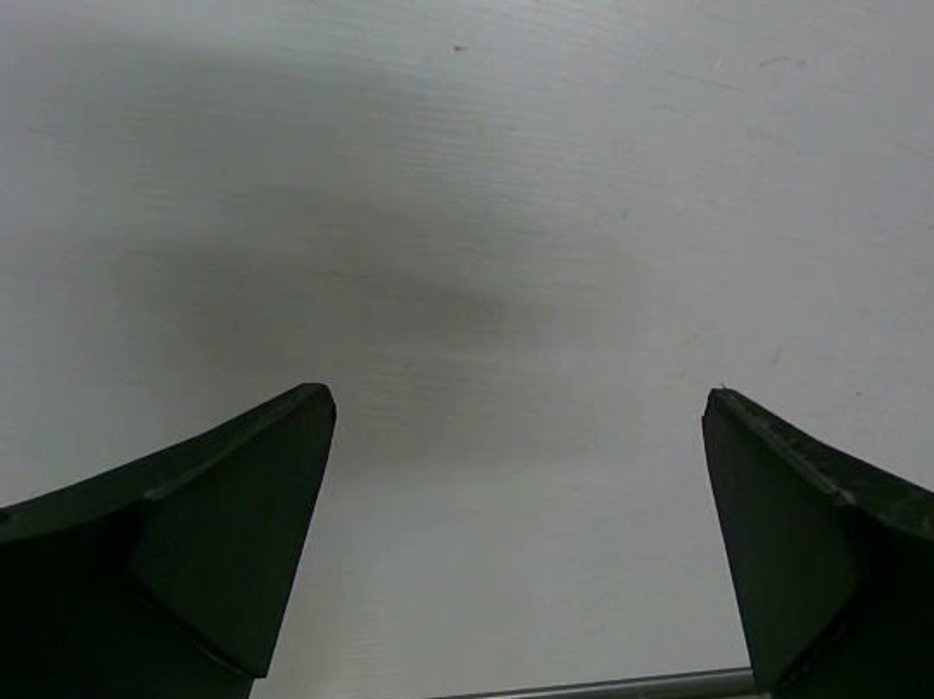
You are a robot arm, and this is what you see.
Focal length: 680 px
Laterally, the metal rail lies away from the gripper tips by 10.4 cm to the right.
The picture puts the metal rail at a depth of 38.5 cm.
